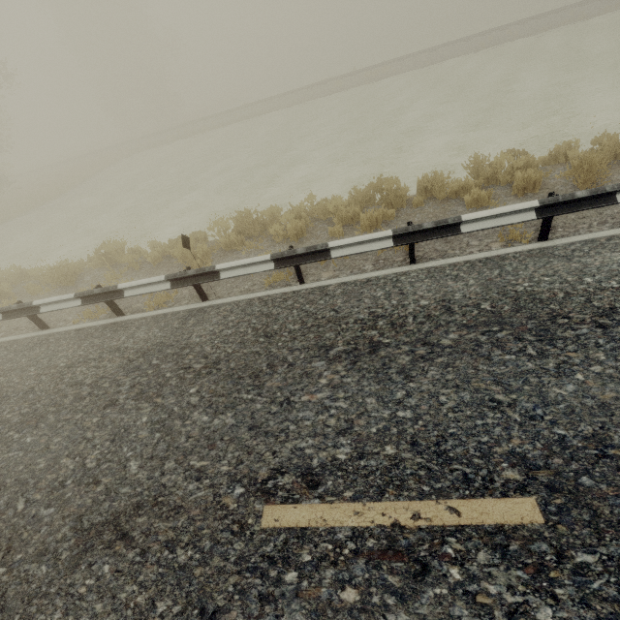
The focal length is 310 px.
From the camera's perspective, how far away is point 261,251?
7.45 meters

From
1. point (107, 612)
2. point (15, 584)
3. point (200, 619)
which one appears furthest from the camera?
point (15, 584)

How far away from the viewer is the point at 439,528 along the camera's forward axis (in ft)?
7.89

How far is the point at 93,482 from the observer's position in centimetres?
348

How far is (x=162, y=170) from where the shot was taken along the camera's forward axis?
2247cm

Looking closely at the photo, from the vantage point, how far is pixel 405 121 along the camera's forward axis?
52.2 feet

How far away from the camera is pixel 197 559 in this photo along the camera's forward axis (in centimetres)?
266

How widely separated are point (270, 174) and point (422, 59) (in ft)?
74.6

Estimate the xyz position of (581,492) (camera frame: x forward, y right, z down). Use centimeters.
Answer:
(235, 206, 139)

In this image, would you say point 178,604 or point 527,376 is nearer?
point 178,604

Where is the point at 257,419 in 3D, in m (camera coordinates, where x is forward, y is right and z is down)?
(3.58, -0.61, 1.27)

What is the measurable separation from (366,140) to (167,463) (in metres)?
15.6

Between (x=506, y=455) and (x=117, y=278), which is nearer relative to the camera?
(x=506, y=455)

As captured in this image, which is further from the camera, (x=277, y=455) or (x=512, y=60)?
(x=512, y=60)

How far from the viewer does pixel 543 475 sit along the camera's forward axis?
249cm

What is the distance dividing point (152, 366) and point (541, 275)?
5.81 m

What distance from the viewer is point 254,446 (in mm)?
3332

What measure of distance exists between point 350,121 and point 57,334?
19795 millimetres

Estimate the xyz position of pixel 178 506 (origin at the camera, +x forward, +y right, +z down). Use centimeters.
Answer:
(304, -129, 193)

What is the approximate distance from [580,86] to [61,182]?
3407 centimetres

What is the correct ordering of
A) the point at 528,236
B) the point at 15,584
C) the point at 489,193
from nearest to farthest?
the point at 15,584, the point at 528,236, the point at 489,193

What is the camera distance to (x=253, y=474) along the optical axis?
3.10 m
